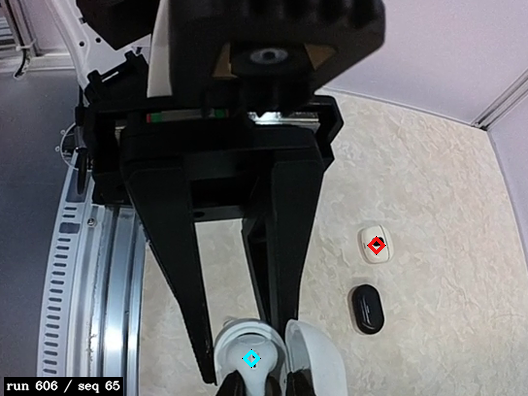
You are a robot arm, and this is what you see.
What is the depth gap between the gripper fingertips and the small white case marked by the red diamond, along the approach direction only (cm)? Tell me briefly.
Estimated 33.1 cm.
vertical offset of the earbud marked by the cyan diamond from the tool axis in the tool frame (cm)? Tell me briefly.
Estimate: 0.8 cm up.
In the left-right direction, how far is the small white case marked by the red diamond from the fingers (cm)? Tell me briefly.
It's 16.6 cm to the right.
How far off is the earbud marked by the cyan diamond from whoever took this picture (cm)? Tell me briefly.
Somewhere near 9.4 cm.
